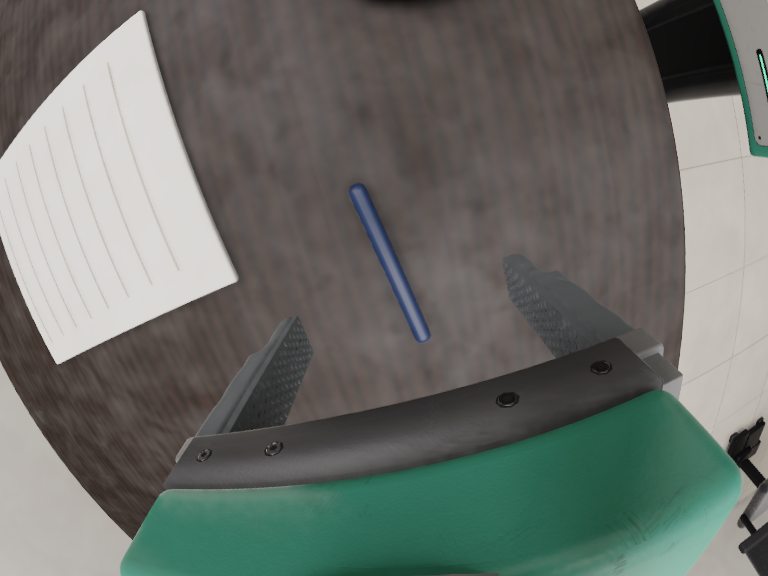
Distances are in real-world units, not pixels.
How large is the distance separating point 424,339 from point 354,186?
13.3cm

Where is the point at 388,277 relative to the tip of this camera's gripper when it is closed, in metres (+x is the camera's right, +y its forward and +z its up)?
(-0.007, 0.088, 0.018)

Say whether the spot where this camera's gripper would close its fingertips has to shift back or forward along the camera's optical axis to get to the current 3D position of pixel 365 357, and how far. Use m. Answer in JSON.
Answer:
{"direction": "forward", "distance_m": 0.125}

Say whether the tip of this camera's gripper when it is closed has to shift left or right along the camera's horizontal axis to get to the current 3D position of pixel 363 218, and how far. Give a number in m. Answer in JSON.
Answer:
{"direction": "left", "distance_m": 0.025}

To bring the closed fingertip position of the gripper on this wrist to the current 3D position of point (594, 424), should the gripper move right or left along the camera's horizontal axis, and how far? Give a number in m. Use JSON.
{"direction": "right", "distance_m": 0.024}

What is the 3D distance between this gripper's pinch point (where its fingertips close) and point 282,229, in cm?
14.0

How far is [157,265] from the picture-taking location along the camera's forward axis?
0.279 meters

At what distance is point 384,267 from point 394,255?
12 mm

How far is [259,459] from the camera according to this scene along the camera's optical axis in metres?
0.068

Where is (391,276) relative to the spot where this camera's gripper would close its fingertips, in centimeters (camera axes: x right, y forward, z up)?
(-0.5, 8.6, 1.9)

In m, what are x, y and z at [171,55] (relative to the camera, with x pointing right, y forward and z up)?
(-0.184, 0.224, 0.201)

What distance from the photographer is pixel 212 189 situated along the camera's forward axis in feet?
0.866

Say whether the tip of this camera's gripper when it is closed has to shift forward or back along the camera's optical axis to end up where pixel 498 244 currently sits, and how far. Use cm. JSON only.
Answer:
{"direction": "forward", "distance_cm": 8.8}

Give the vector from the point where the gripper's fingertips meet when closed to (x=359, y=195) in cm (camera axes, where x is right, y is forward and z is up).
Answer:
(-2.8, 6.7, 7.7)

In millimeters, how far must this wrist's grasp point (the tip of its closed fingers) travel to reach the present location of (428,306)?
111

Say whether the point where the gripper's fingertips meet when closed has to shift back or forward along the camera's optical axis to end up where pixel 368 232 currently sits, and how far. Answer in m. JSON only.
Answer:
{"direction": "forward", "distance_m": 0.077}

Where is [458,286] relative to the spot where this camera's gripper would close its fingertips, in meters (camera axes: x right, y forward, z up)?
(0.050, 0.101, 0.012)

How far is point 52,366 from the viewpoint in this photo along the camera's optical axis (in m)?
0.341

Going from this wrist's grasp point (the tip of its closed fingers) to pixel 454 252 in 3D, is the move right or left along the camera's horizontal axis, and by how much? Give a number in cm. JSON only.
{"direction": "right", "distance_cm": 4.5}
